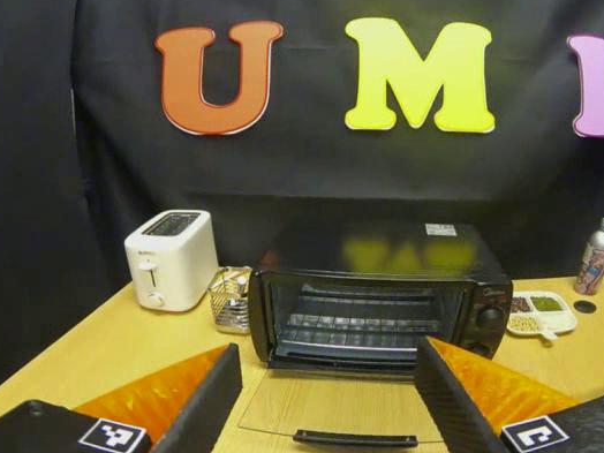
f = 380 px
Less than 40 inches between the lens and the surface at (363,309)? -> Yes.
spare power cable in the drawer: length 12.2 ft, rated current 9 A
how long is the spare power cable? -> 12.2 ft
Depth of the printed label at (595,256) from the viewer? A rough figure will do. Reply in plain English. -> The distance from the camera to the printed label at (595,256) is 22 inches.
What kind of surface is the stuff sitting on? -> It's all on a light wood-look tabletop.
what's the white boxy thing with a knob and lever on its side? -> A toaster
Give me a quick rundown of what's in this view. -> A black toaster oven with its door open sits on a light wood table, with a white toaster and a small wire basket to its left. To its right are a white divided dish of small food pieces and part of a bottle. Big colored letters hang on a black backdrop, and two gripper fingers with orange pads and square markers reach in from the bottom.
